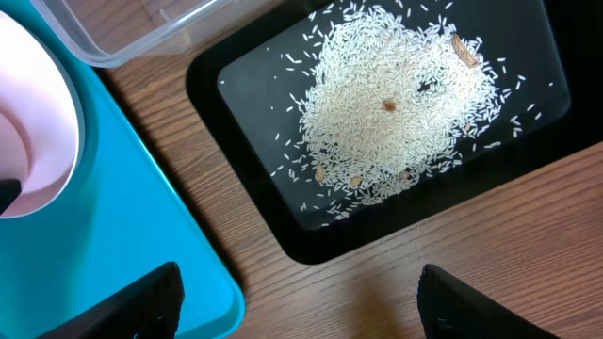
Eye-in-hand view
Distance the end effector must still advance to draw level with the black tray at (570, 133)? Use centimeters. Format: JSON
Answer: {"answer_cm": 16.7}
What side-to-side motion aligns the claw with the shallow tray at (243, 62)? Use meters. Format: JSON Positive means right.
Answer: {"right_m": -0.046}
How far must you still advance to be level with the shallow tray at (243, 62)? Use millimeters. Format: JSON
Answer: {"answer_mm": 191}
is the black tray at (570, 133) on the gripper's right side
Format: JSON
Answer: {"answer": true}
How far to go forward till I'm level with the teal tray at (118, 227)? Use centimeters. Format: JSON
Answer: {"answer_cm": 17.4}
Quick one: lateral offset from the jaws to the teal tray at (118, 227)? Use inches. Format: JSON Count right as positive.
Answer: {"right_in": -7.0}
